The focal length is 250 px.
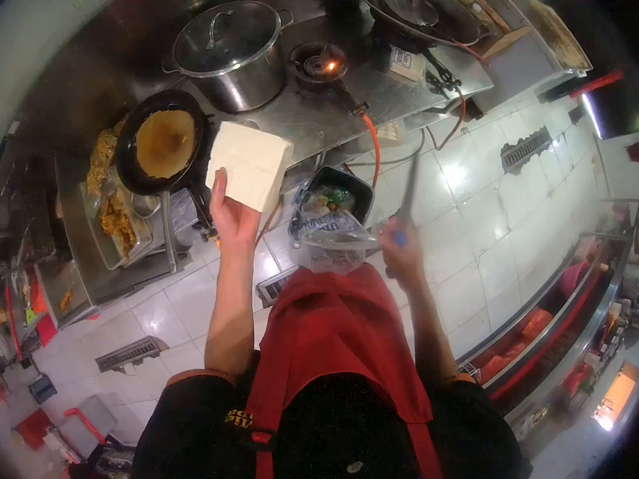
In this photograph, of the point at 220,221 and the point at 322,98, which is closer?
the point at 220,221

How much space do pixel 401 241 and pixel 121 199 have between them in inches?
36.32

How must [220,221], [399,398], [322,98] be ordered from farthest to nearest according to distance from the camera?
[322,98]
[220,221]
[399,398]

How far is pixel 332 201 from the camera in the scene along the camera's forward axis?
106.9 centimetres

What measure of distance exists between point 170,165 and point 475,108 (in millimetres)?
1870

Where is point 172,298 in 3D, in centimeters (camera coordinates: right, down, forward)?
(-95.6, 38.8, 137.1)

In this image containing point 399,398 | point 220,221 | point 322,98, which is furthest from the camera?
point 322,98

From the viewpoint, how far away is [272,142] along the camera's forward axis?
0.327 metres

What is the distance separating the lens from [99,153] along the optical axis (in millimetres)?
568

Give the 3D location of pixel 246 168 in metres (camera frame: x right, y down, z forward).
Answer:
(-0.106, -0.106, 0.344)

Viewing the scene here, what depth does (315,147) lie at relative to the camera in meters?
0.755

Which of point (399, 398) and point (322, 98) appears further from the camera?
point (322, 98)

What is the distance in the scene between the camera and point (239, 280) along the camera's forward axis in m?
0.380

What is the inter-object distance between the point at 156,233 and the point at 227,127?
0.620 meters

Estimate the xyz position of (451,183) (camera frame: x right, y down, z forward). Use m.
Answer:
(0.893, -0.369, 1.458)

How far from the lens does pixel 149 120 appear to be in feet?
1.848

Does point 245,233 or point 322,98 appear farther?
point 322,98

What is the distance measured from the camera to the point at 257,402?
21.8 centimetres

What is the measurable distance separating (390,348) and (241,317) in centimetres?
23.7

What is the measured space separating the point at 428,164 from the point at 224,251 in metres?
1.482

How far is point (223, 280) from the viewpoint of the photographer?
37.6 centimetres

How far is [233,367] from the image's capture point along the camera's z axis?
340mm

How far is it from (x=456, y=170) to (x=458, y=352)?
131.3cm
